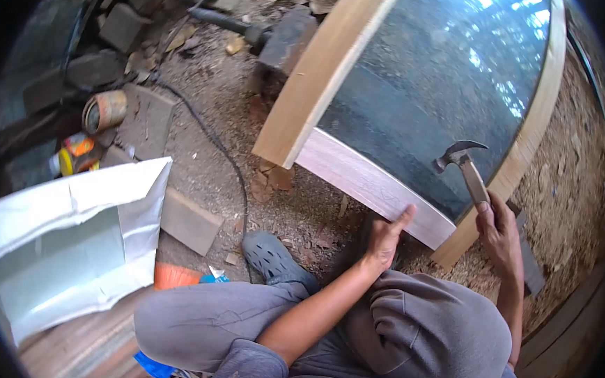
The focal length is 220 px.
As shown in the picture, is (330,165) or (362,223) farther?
(362,223)

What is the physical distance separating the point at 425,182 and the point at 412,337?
28.1 centimetres

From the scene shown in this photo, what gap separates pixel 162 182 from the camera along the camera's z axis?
447 millimetres

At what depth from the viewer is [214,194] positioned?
53.5 cm

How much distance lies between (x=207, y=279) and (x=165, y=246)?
21.1 centimetres

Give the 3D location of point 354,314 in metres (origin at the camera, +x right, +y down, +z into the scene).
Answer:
(0.097, 0.234, 0.342)

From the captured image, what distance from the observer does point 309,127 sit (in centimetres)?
34.4

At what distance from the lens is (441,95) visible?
13.94 inches

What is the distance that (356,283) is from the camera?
33.4 cm

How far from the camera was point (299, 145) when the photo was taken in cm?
35.8

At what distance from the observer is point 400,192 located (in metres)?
0.35

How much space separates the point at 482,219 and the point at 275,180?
451 mm

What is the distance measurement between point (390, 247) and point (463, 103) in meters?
0.35

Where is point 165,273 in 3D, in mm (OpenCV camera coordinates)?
(-533, 322, 657)

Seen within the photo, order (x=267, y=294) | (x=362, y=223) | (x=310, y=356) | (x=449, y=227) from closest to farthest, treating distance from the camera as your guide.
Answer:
(x=310, y=356), (x=449, y=227), (x=267, y=294), (x=362, y=223)

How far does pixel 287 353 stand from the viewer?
28.1cm

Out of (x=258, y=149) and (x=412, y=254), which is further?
(x=412, y=254)

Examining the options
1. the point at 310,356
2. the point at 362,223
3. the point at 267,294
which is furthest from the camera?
the point at 362,223

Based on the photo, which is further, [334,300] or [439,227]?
[439,227]

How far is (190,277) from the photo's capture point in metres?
0.65

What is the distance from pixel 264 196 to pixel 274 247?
13.6 centimetres

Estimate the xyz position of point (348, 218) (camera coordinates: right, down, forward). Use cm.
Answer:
(10.9, 6.9, 49.7)

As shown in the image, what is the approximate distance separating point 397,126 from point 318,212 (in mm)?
278
